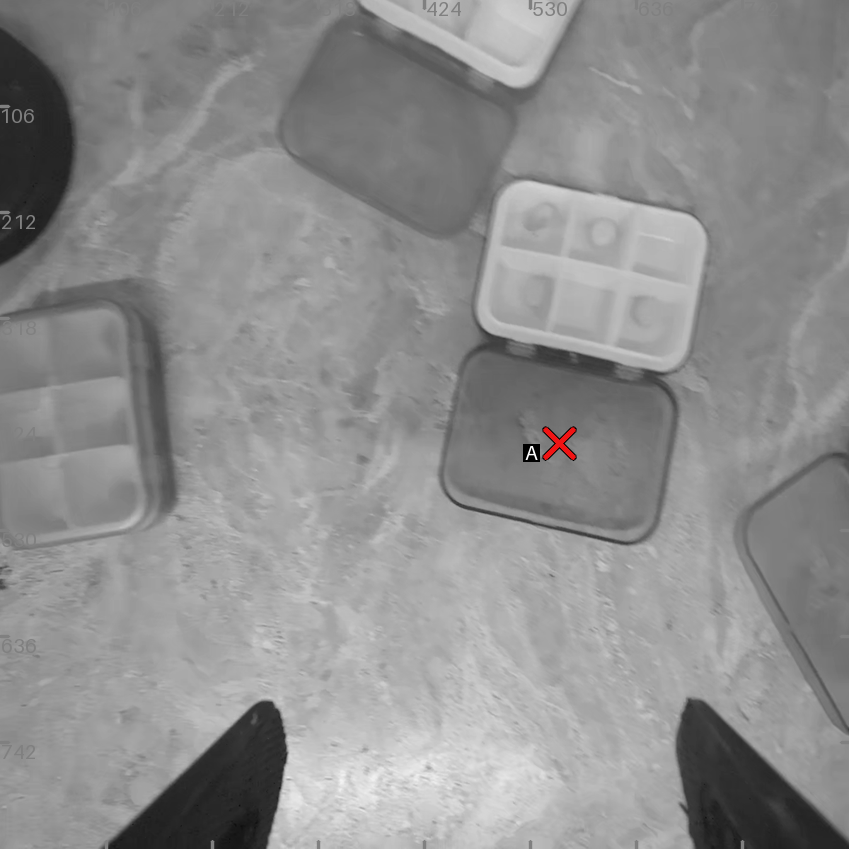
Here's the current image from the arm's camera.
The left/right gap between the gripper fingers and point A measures 3.9 centimetres right.
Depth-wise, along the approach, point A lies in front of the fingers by 13.8 centimetres.
